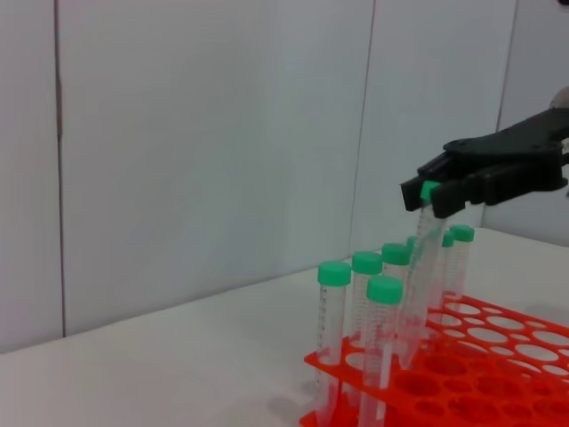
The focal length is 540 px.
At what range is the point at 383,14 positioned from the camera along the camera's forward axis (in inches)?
26.07

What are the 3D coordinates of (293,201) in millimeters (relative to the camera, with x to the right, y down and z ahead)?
(18, -17, 638)

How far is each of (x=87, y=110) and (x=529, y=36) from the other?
2.424 ft

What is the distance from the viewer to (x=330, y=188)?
67.6 cm

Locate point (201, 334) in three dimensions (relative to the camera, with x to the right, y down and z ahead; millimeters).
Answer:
(-70, 107, 492)

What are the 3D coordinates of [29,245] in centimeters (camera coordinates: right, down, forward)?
(-20.0, 2.4, 43.9)

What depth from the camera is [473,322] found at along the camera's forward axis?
44.2cm

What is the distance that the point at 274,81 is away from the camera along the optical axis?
22.43 inches

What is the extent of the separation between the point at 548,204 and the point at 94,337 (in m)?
0.747

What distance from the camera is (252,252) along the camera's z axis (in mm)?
611

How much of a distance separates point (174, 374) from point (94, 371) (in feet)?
0.199

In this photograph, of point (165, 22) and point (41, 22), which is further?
point (165, 22)

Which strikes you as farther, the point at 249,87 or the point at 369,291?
the point at 249,87

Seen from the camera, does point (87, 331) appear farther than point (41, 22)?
Yes

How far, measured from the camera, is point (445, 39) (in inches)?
30.11

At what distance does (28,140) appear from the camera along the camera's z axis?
41.9cm

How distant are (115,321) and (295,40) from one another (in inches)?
13.34

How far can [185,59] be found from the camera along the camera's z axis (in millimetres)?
492

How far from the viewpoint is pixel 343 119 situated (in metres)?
0.661

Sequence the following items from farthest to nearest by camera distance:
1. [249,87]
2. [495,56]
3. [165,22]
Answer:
[495,56] → [249,87] → [165,22]

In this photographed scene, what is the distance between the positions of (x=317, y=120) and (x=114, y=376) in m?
0.361

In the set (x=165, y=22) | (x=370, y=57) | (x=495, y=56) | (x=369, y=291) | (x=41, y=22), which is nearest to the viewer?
(x=369, y=291)

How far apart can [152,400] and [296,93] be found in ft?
1.165
